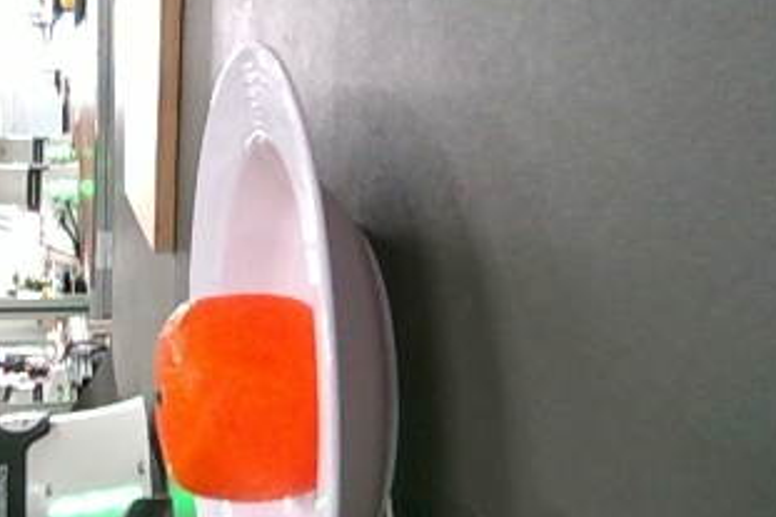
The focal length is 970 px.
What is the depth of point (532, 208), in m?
0.199
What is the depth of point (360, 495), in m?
0.228
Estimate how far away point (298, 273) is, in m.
0.342
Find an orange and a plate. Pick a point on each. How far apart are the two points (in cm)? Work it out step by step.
Orange: pixel (238, 355), depth ≈ 27.6 cm
Plate: pixel (270, 233), depth ≈ 35.2 cm
Gap across the image ≈ 3.5 cm
Depth gap = 35.2 - 27.6 = 7.6 cm
Distance = √(gap across the image² + depth gap²) = √(3.5² + 7.6²) = 8.4 cm
